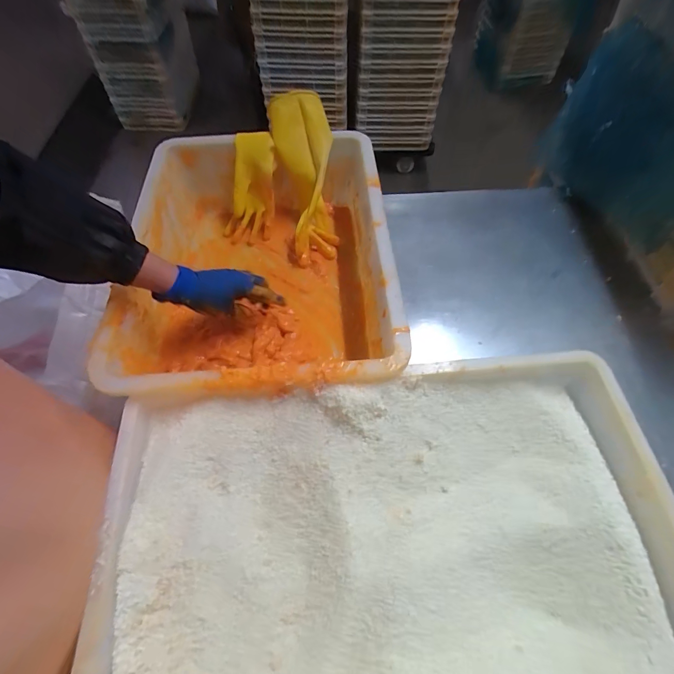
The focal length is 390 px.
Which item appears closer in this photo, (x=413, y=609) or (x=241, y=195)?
(x=413, y=609)

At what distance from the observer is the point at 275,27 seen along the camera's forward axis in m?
1.507

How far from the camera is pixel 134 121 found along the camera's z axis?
237.0 cm

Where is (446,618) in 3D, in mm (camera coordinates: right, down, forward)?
(111, 286, 394)

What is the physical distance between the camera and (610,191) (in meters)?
0.773

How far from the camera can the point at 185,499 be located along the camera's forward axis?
0.429 m

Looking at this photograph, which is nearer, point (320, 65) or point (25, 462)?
point (25, 462)

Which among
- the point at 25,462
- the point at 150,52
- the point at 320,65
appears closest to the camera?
the point at 25,462

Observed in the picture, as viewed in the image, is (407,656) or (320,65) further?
(320,65)

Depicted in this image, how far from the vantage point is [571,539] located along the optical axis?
422 millimetres

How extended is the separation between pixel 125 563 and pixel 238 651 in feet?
0.481

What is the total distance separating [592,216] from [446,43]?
123.6cm

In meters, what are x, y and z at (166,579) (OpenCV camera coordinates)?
(-0.175, 0.249, 0.399)

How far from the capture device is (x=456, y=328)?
2.152 feet

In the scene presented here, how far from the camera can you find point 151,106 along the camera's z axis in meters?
2.289

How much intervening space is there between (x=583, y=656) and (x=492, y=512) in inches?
5.81

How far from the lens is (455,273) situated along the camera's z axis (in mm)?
714

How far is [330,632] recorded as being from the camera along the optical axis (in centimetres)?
40.0

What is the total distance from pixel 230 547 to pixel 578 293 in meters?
0.670

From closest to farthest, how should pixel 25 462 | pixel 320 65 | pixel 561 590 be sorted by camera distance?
pixel 25 462
pixel 561 590
pixel 320 65

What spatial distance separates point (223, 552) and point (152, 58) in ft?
9.155

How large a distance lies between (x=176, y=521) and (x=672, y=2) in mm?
1020

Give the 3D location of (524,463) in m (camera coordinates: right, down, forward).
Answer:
(0.232, 0.156, 0.477)
